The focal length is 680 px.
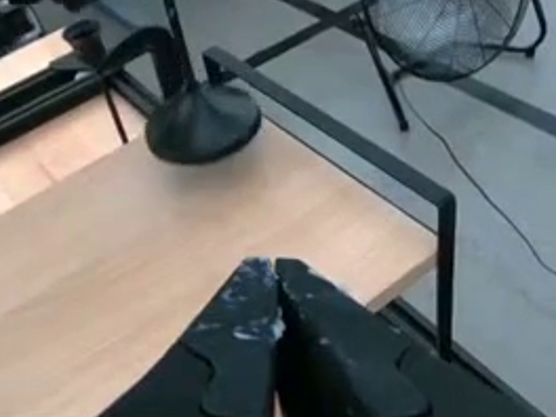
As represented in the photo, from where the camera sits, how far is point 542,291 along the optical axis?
152.3 cm

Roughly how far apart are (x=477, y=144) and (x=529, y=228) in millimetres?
318

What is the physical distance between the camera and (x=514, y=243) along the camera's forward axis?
1.623 meters

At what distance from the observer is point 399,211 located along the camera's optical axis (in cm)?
36.2

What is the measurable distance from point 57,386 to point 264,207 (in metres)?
0.142

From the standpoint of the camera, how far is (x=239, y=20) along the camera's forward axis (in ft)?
8.183

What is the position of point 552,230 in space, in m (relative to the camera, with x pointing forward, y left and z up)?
(1.634, -0.617, -0.047)

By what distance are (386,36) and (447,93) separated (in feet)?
0.896

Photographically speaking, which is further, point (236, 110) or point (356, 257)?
point (236, 110)

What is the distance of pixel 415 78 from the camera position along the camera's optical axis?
210.7 centimetres

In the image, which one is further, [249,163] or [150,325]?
[249,163]

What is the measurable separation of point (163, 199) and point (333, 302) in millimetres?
312

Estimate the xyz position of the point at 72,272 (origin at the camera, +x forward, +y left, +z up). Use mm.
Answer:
(361, 111, -35)

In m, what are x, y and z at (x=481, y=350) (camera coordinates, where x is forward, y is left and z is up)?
(1.437, -0.400, -0.281)

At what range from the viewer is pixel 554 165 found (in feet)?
5.849

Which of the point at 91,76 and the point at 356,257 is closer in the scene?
the point at 356,257

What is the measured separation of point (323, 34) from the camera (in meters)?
2.366

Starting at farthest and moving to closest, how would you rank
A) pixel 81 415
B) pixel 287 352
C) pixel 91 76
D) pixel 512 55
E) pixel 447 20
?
pixel 512 55
pixel 447 20
pixel 91 76
pixel 81 415
pixel 287 352

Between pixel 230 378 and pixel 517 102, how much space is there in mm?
2044

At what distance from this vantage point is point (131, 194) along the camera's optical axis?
1.310ft

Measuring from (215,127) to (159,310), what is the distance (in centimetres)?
11.2

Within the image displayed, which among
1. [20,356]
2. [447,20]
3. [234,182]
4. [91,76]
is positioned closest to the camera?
[20,356]

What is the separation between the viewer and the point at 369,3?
1.871 meters
